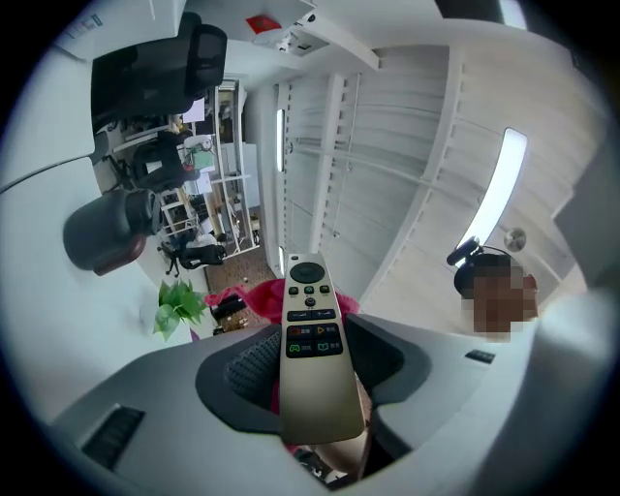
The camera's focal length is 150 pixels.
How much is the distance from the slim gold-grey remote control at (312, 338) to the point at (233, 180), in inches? 136.7 in.
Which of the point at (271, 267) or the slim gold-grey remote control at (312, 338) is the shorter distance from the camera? The slim gold-grey remote control at (312, 338).
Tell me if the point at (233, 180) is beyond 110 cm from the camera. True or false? True.
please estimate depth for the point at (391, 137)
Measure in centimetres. 137.6 cm.
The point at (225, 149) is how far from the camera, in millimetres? 3141 mm.
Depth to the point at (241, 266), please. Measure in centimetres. 516.8 cm.
